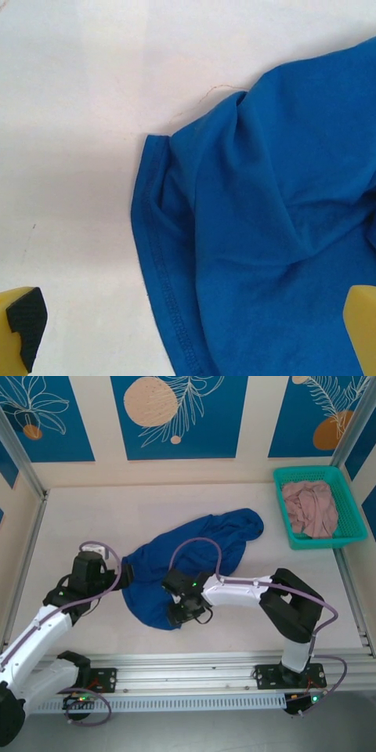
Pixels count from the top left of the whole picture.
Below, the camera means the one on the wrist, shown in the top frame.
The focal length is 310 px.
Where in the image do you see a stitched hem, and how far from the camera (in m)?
[150, 259], 0.225 m

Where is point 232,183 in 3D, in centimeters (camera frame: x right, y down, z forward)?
(3.5, -0.3, 23.9)

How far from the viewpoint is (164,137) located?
26.1 centimetres

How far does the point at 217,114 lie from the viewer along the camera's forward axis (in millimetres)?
253

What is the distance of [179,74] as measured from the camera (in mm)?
296

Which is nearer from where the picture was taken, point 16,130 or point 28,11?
point 16,130

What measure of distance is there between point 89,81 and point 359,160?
24.5cm

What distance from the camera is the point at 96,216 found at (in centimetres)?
23.3

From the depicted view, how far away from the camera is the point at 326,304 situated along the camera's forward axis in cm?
22.5

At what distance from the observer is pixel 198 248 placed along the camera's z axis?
0.226m

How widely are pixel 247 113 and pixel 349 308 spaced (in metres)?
0.195

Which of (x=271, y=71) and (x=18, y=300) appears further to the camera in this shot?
(x=271, y=71)

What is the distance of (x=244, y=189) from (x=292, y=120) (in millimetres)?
94

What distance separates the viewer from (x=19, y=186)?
0.752 feet

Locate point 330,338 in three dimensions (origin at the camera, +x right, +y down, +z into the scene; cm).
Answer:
(10.0, 10.5, 21.4)

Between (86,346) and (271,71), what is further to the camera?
(271,71)

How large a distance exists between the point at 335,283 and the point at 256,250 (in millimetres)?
70

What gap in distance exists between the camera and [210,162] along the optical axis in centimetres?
24.0
